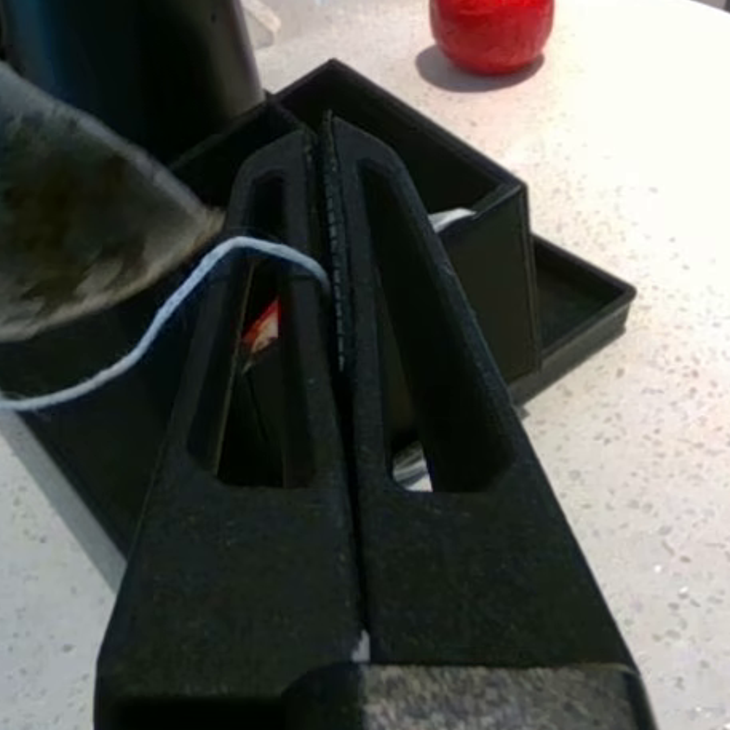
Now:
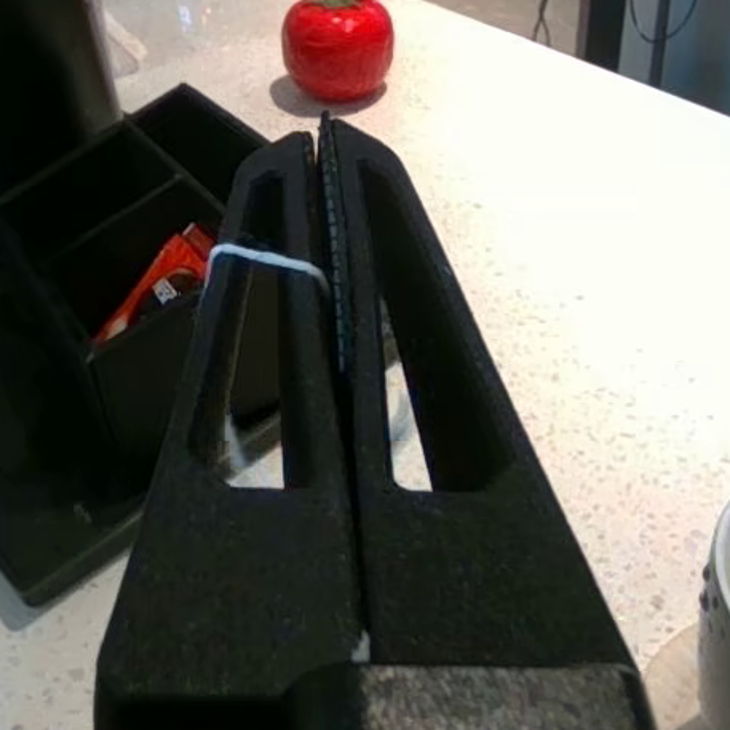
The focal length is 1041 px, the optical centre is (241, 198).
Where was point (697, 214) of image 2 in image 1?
out of view
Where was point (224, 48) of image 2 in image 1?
[363, 18]
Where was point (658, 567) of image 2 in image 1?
out of view
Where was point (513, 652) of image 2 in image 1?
on the gripper
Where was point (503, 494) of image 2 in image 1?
on the gripper
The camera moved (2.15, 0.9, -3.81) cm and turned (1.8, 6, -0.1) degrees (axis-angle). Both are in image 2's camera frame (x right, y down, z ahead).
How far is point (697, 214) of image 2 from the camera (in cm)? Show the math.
In image 1: out of view, so can't triangulate
Estimated depth ≈ 55.1 cm
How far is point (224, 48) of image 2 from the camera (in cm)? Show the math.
In image 1: (363, 18)
Lens distortion: small
With the camera's turn undone = (363, 18) rotated by (-1.8, -6, 0.1) degrees = (253, 53)
Shift in x = 253 - 224 = 29 px
Pixels from centre = 253 - 241 = 12 px
Depth = (focal length · move right - pixels from centre · move ahead) / shift = (1041 · 2.15 - 12 · (-3.81)) / 29 = (2238.15 - (-45.72)) / 29 = 2283.87 / 29 = 78.8 cm
